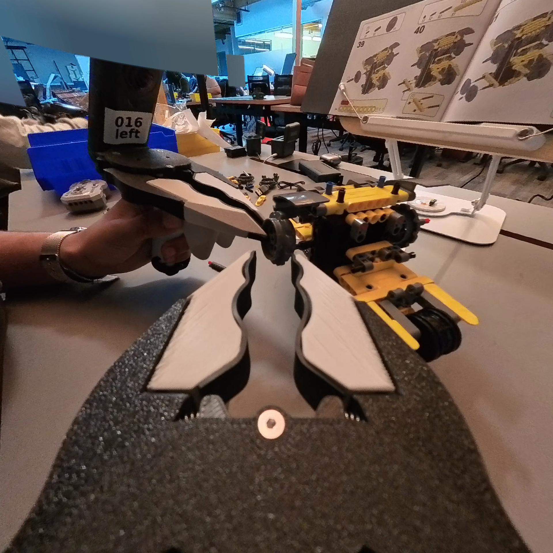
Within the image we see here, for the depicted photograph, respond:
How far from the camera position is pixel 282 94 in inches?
118.70

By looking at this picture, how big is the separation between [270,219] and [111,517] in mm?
154

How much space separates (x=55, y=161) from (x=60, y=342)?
433 mm

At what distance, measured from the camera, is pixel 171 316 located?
86mm

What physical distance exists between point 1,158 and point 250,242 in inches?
32.42

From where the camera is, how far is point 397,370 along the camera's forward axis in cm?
6.8

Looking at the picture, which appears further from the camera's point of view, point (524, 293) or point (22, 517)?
point (524, 293)

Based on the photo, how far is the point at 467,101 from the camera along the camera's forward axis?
10.59 inches

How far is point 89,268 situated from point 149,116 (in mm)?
159

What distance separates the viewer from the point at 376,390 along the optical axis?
0.063 m

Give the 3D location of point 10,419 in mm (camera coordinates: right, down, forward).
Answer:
(-197, 106, 172)

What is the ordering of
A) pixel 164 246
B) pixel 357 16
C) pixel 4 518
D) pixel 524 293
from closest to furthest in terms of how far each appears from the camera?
pixel 4 518
pixel 164 246
pixel 524 293
pixel 357 16

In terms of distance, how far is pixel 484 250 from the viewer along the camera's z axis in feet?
1.072

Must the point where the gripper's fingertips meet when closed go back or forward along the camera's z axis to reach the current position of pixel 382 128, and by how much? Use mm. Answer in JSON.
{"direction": "forward", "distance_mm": 189}

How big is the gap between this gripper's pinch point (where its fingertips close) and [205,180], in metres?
0.115

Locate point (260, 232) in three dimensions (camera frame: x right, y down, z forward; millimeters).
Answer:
(-12, -34, 176)

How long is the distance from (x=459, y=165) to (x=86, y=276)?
165.48 inches

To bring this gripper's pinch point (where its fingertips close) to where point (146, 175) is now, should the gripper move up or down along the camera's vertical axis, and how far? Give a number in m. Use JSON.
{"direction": "up", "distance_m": 0.067}

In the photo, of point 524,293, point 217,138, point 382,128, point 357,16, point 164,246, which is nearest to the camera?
point 164,246

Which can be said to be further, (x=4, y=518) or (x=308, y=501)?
(x=4, y=518)

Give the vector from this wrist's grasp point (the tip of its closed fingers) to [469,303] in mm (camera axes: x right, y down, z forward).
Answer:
(208, 44, 98)

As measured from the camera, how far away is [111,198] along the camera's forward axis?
1.657ft

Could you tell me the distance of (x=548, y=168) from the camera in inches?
108.65

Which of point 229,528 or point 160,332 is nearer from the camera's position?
point 229,528

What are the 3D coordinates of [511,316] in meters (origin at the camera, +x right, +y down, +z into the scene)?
(0.239, 0.041, 0.236)

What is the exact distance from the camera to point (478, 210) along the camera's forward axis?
391 mm

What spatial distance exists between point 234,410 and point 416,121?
1.280ft
